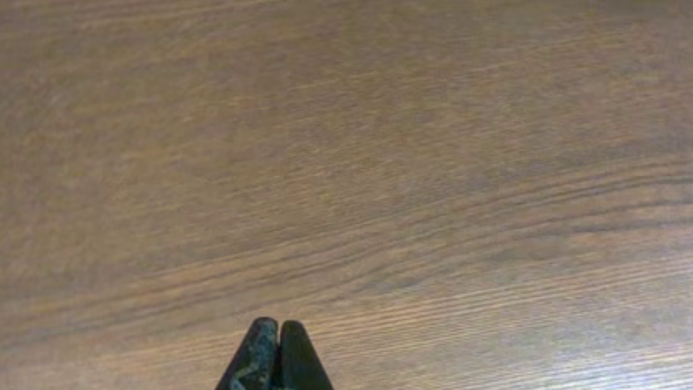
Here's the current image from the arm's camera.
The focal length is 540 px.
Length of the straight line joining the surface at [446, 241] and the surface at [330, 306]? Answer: roughly 7.1 centimeters
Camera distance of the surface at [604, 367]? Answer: roughly 30.0 centimeters
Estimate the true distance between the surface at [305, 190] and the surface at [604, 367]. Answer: roughly 18.0 centimeters
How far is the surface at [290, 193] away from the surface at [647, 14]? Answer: roughly 22.6 centimeters
